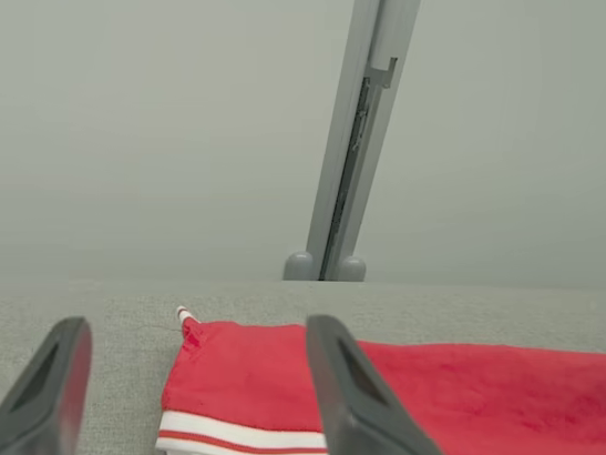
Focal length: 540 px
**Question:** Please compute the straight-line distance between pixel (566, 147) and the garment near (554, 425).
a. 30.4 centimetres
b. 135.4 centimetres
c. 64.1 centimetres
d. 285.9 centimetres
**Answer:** c

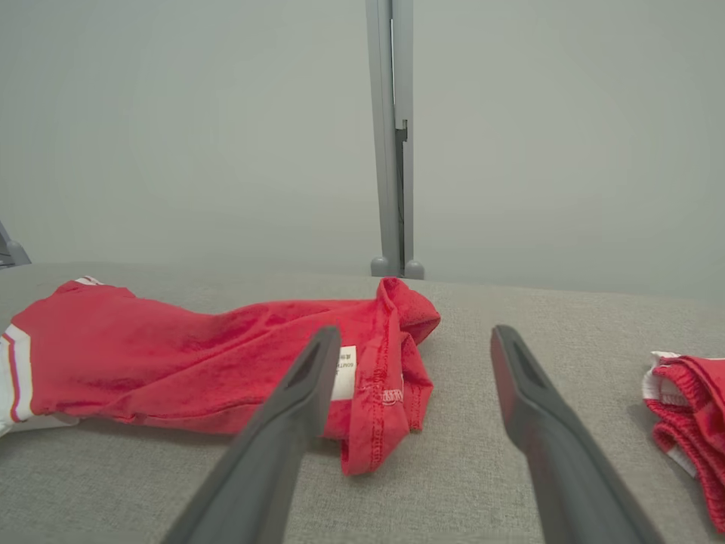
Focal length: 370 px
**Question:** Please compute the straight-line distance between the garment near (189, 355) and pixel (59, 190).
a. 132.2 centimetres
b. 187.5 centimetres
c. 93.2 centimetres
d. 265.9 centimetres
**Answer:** c

